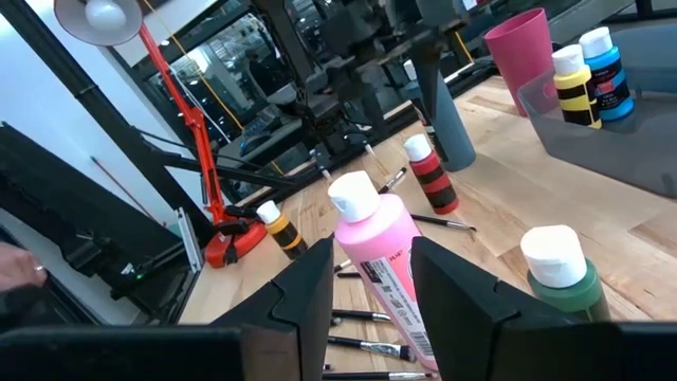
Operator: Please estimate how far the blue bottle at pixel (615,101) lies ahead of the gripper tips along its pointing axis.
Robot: Estimated 30.2 cm.
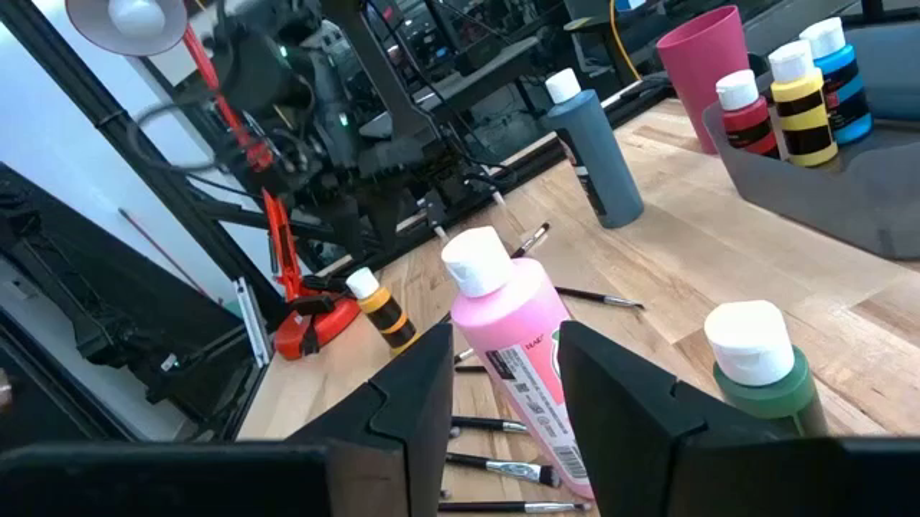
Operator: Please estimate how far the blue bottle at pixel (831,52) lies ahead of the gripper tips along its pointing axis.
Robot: Estimated 31.9 cm.
